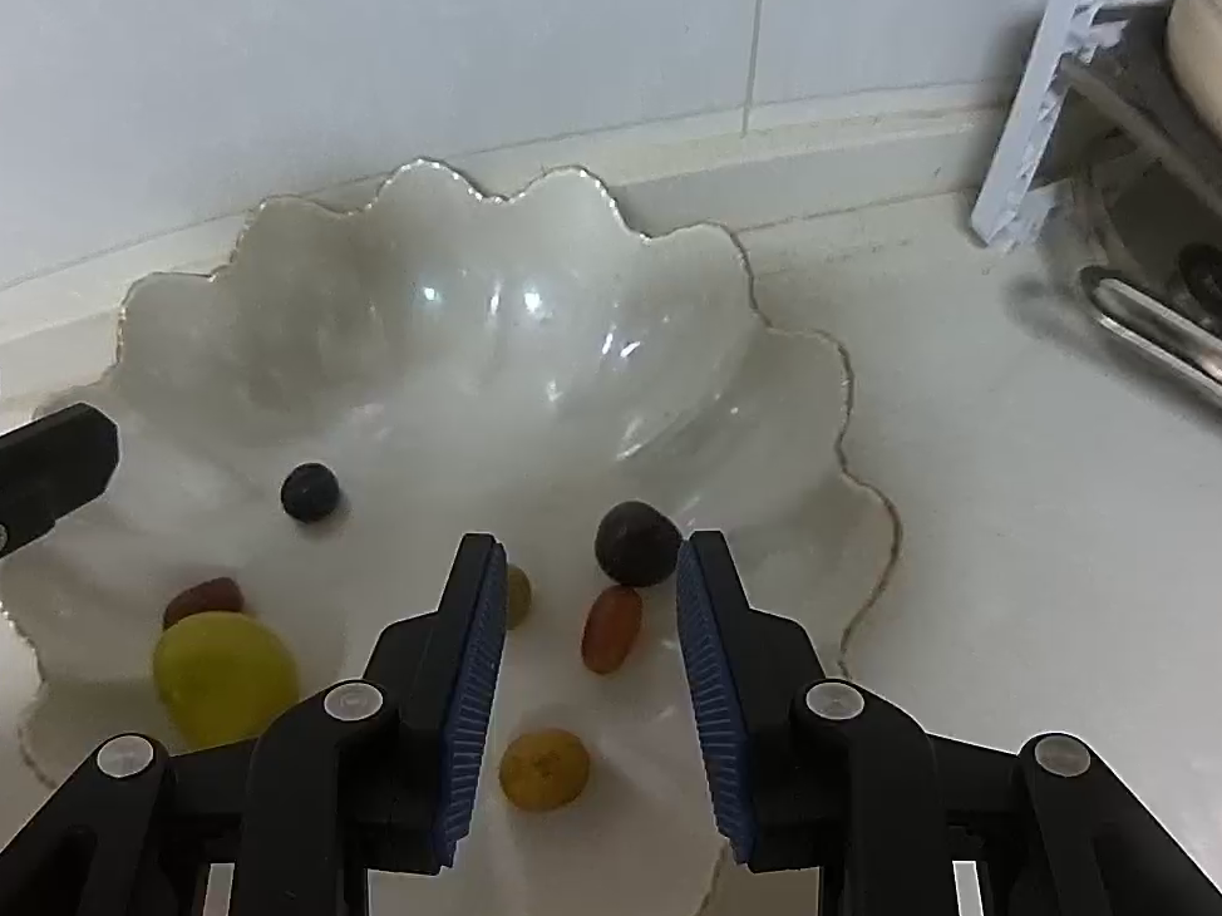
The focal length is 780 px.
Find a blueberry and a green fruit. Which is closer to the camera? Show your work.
Blueberry: pixel (639, 540), depth: about 24.3 cm
Green fruit: pixel (227, 676), depth: about 19.5 cm
Comparison: 19.5 < 24.3
Closer: green fruit
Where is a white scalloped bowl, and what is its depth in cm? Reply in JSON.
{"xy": [520, 364], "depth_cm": 30.6}
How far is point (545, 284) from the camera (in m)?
0.300
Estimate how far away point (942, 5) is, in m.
0.315
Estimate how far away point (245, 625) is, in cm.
21.1
